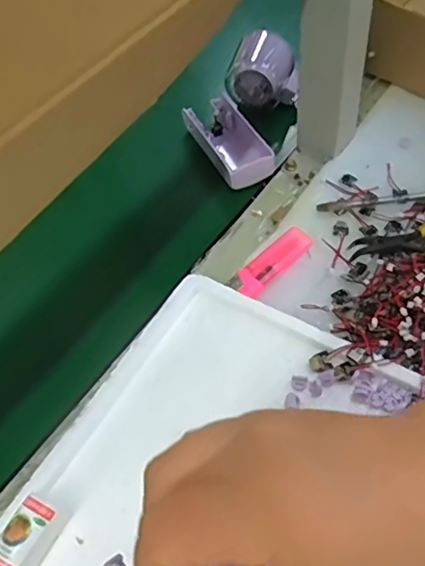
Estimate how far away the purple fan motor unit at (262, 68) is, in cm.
53.6
